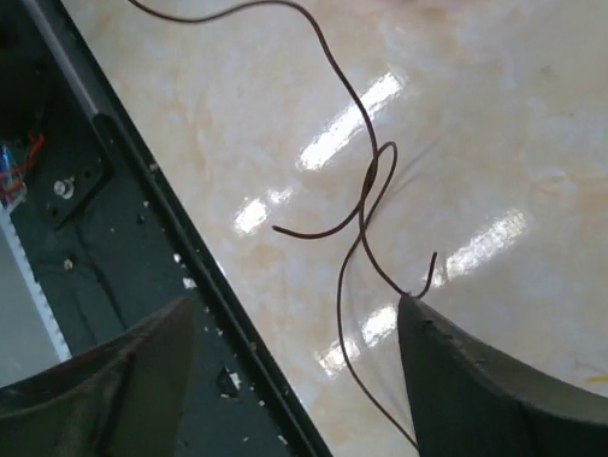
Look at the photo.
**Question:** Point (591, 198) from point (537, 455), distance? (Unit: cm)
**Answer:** Around 17.3 cm.

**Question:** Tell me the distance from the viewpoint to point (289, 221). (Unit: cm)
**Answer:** Around 26.5 cm.

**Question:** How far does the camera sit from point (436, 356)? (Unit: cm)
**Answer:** Around 10.6 cm.

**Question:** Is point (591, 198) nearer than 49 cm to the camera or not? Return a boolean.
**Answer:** True

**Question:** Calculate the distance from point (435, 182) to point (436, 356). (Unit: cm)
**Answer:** Around 13.9 cm.

